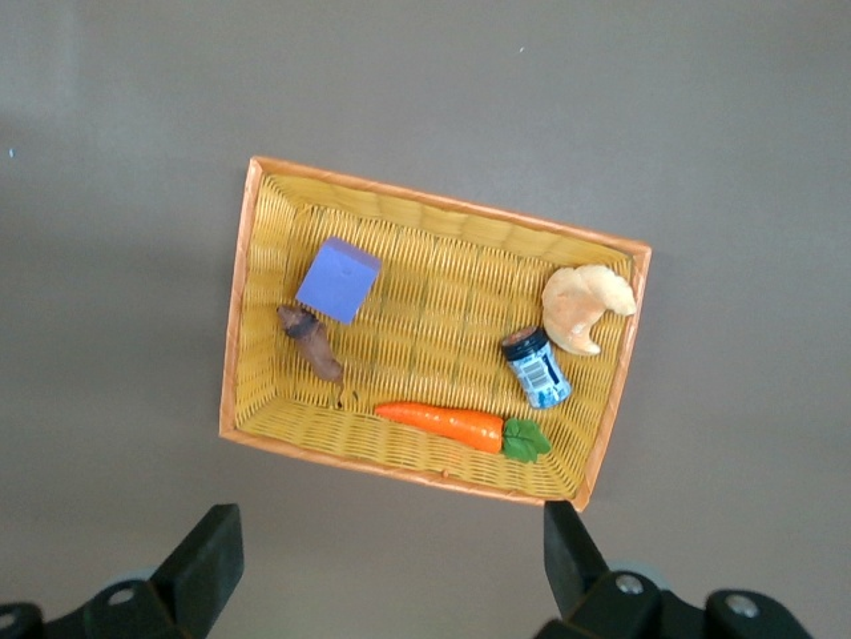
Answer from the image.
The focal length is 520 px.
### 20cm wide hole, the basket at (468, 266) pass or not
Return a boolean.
false

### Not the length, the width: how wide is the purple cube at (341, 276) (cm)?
about 6cm

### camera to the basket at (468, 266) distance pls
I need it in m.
about 0.55m

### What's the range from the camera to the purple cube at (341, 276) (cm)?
about 49cm

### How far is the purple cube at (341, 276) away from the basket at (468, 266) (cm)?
about 14cm

